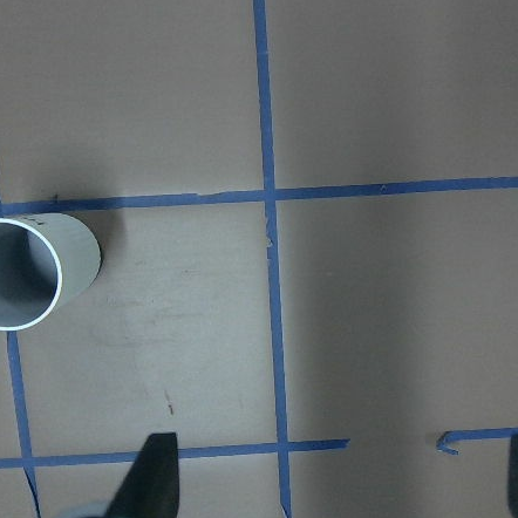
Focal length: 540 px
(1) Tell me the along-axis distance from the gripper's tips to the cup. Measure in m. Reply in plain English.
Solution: 0.304m from the fingertips.
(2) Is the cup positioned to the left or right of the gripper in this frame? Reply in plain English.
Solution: It's left for the cup.
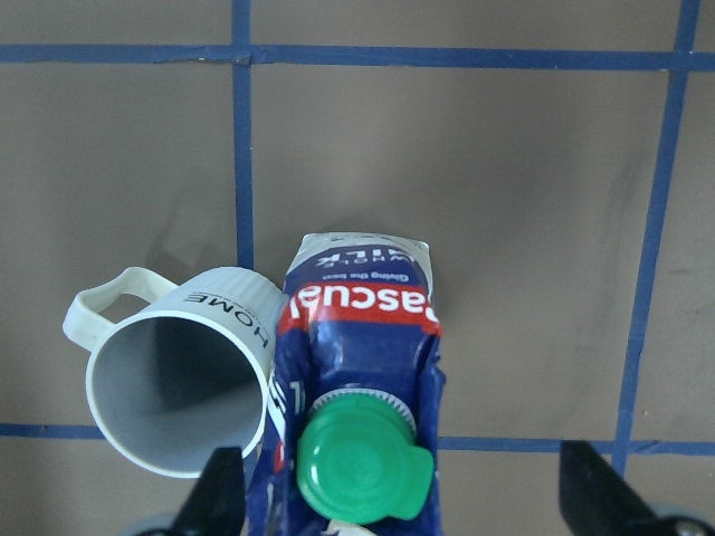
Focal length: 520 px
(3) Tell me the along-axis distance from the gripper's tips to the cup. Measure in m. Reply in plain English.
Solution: 0.131m from the fingertips.
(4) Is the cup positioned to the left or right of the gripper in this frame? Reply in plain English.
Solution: It's left for the cup.
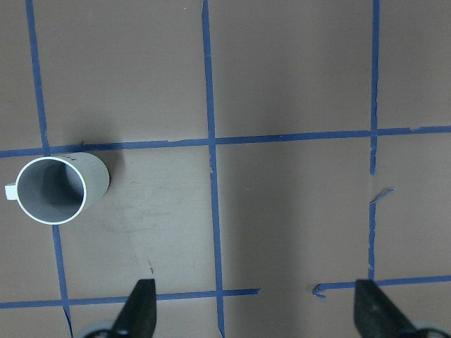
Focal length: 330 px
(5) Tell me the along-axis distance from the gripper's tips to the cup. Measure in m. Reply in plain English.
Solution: 0.299m from the fingertips.
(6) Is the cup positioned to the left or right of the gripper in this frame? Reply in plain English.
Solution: It's left for the cup.
